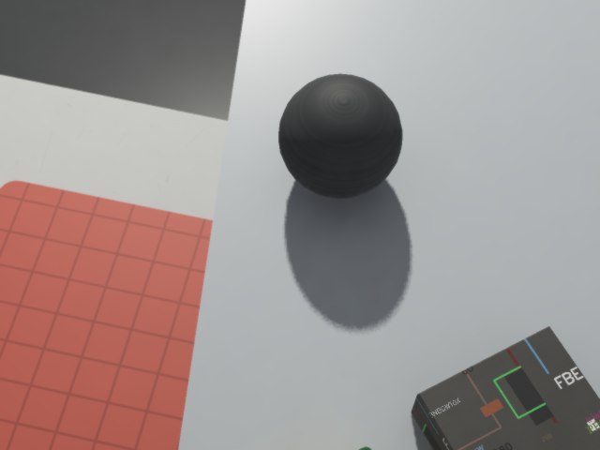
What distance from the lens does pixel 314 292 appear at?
560 mm

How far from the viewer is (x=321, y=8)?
65.3 cm

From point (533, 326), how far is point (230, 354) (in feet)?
0.523

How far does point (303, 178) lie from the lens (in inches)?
21.84

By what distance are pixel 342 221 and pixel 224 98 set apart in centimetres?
123.4

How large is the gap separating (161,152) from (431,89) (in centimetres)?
37.7

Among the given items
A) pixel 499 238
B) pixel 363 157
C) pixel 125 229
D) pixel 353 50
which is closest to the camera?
pixel 363 157

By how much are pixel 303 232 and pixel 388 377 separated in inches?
3.70

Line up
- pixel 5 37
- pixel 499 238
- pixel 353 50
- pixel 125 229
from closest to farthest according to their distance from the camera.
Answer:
pixel 499 238
pixel 353 50
pixel 125 229
pixel 5 37

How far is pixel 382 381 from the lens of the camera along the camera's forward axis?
537mm

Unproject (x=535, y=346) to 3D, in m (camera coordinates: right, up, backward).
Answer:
(0.115, -0.059, -0.517)

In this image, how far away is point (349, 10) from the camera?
0.652 m

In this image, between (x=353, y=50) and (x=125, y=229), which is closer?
(x=353, y=50)

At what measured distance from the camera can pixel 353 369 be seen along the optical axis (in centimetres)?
54.0

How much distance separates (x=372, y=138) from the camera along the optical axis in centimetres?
53.8

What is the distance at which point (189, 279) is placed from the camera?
2.892ft

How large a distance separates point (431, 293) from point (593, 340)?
8.7cm

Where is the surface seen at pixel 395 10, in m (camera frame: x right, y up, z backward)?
(0.059, 0.132, -0.653)

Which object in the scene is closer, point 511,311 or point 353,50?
point 511,311

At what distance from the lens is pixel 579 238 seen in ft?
1.900

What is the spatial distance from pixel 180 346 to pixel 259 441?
34.1 centimetres

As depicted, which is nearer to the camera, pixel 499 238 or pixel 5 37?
pixel 499 238

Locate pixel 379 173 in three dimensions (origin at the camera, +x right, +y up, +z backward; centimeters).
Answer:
(4.1, 2.7, -55.1)
